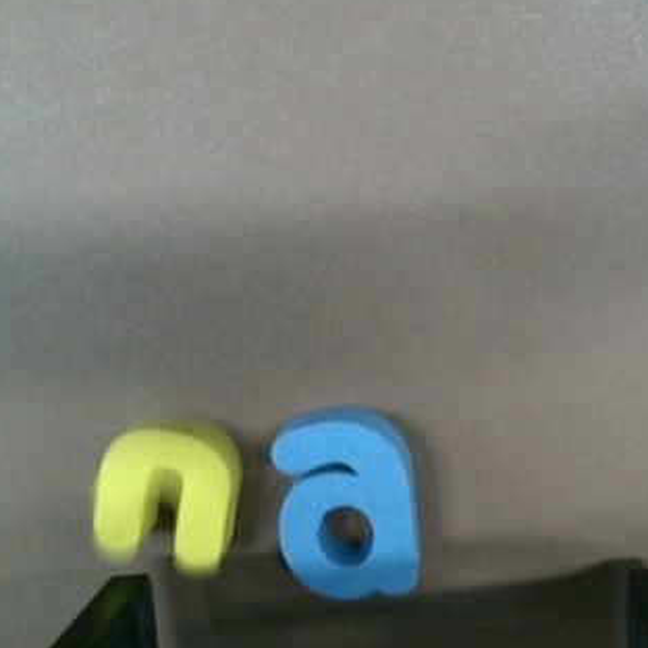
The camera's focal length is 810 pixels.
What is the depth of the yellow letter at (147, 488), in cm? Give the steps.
True size ≈ 2.4 cm
Opposite edges: (99, 480), (235, 505)
Apparent size = √((235 − 99)² + (505 − 480)²) = 138 px
Distance from the camera = focal length × true size ÷ apparent size = 810 × 2.4 ÷ 138 = 14.1 cm
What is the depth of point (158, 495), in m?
0.14
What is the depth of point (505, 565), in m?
0.15
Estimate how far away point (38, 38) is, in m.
0.13
